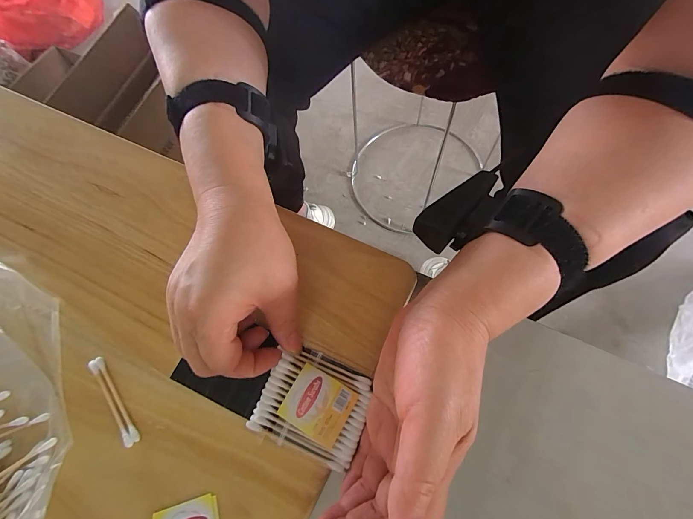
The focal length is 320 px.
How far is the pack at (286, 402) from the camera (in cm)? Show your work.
Edges: (265, 382), (363, 429)
Actual span ≈ 7.4 cm
Span in pixels = √((363 - 265)² + (429 - 382)²) = 109 px
Distance from the camera = focal length × actual span / span in pixels = 320 × 7.4 / 109 = 21.7 cm
